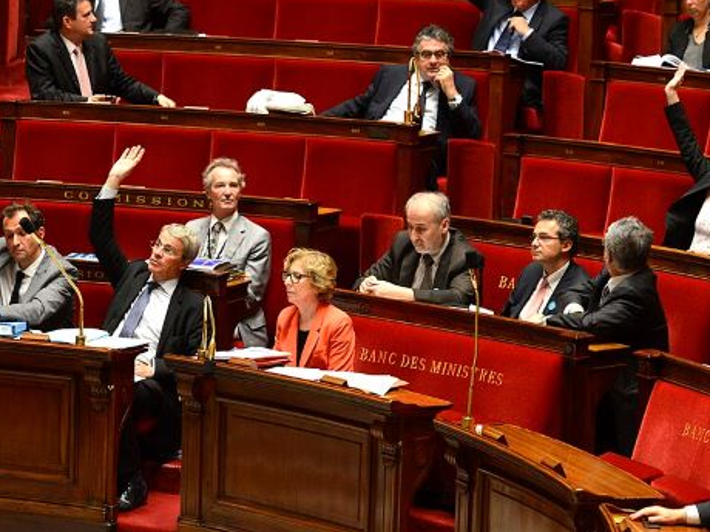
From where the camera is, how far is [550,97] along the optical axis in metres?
10.1

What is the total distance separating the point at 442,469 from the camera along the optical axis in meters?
7.59

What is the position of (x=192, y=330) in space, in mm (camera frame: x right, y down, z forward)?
(-329, 131, 7934)

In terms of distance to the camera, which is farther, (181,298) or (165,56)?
(165,56)

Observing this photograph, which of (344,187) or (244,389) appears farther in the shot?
(344,187)

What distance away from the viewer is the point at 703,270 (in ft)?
25.4

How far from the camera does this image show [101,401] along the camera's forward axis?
7.60 m

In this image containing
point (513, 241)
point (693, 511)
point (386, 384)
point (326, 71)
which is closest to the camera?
point (693, 511)

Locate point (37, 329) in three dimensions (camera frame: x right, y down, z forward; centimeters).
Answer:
(-66, 13, 815)

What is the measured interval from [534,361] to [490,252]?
1.17 meters

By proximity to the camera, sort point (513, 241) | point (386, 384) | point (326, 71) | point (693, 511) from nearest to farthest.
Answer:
point (693, 511)
point (386, 384)
point (513, 241)
point (326, 71)

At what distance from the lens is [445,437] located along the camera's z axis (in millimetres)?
6710

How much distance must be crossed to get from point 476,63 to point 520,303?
2014 mm

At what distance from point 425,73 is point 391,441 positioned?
2.66 m

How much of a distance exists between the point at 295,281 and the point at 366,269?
1.29 m

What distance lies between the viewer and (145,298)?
8.07 m

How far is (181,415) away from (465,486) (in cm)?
134

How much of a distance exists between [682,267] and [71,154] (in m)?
2.14

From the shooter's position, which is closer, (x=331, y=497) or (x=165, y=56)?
(x=331, y=497)

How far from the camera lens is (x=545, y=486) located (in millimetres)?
6122

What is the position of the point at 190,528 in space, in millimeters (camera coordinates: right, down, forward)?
(-315, 502, 7513)

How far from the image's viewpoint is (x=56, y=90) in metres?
9.80

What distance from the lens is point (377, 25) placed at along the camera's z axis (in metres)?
10.8
